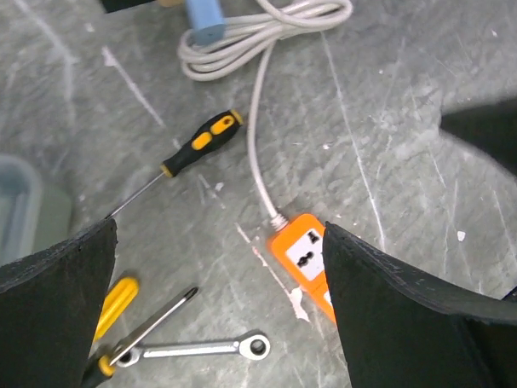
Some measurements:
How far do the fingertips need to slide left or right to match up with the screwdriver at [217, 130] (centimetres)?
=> Left 1.0 cm.
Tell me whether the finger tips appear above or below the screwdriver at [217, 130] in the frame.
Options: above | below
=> below
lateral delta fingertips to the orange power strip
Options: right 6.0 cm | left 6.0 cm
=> right 6.0 cm
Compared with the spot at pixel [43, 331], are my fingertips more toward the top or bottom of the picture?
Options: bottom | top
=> top
